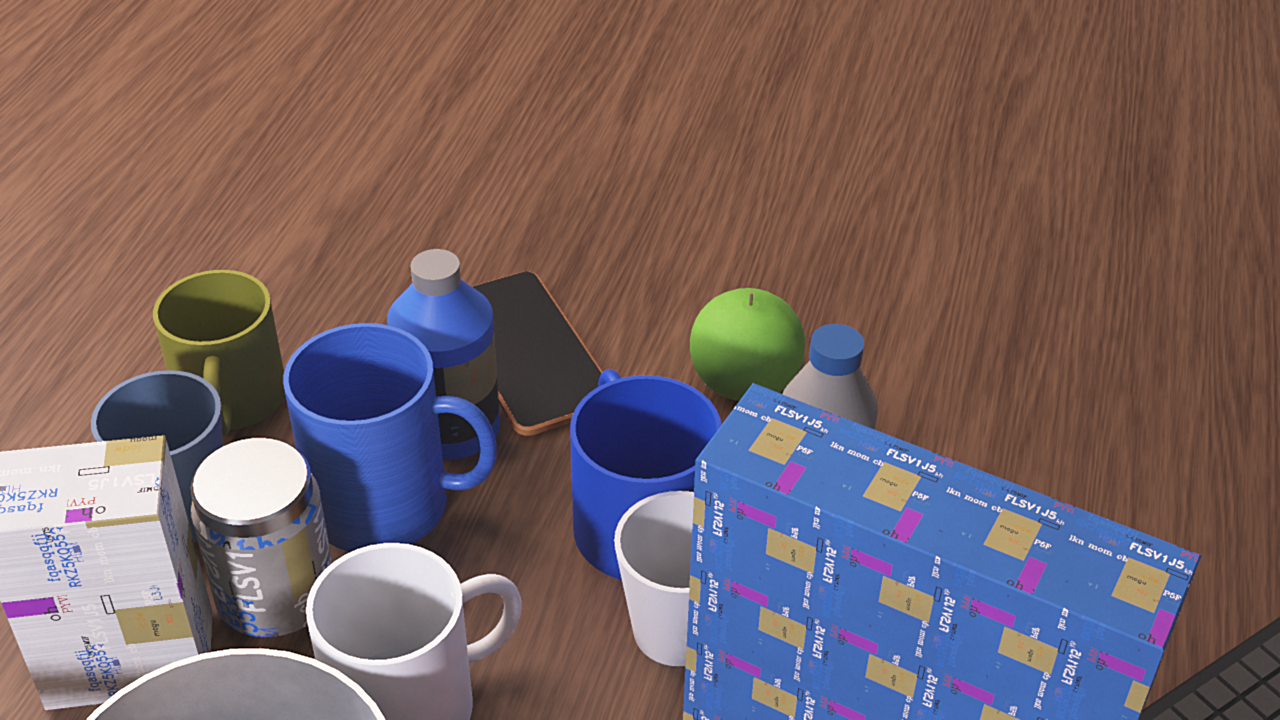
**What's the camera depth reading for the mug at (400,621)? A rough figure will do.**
Approx. 93 cm

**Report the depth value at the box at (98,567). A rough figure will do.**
Approx. 84 cm

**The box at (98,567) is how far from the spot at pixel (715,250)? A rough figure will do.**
Approx. 55 cm

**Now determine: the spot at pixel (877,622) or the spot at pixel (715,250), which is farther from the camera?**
The spot at pixel (715,250)

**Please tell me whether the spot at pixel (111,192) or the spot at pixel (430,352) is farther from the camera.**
The spot at pixel (111,192)

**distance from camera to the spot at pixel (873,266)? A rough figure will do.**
Approx. 122 cm

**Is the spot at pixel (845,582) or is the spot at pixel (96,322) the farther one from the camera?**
The spot at pixel (96,322)

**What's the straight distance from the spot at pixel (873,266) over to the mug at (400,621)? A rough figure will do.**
Approx. 48 cm

